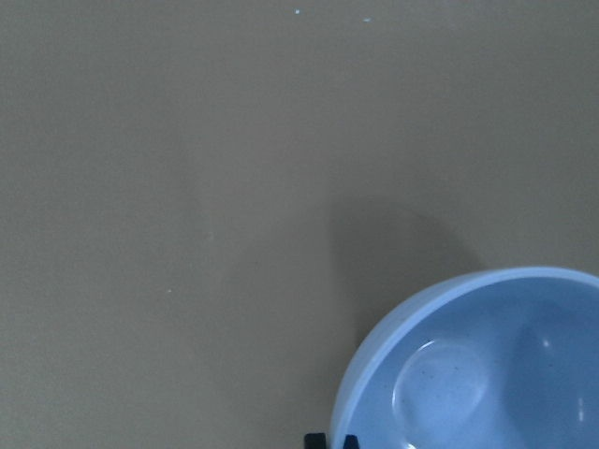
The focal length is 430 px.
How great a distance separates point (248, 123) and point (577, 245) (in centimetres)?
16.6

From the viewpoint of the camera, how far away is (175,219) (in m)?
0.18

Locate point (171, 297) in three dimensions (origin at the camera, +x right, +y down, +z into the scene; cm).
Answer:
(-5.3, 3.0, 18.2)

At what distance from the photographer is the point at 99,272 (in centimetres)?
17.7

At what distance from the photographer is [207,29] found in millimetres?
176

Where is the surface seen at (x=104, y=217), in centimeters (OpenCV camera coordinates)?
(-7.9, -0.4, 17.6)

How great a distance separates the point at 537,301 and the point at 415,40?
0.12m

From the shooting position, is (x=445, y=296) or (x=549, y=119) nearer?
(x=445, y=296)

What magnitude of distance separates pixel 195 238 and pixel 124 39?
84 mm

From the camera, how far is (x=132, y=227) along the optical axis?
177 millimetres

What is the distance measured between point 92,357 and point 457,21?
212 mm

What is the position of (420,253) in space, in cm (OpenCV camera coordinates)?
(5.5, 1.3, 19.7)

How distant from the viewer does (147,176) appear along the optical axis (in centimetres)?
17.7

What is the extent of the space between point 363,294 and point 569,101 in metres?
0.13

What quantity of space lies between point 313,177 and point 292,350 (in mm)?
76

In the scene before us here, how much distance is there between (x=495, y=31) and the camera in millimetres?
195

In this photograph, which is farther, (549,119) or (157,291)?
(549,119)

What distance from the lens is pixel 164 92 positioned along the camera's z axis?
0.576 ft

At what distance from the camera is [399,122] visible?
0.19 m

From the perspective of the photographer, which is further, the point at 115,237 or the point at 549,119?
the point at 549,119

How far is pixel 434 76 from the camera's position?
19.2cm
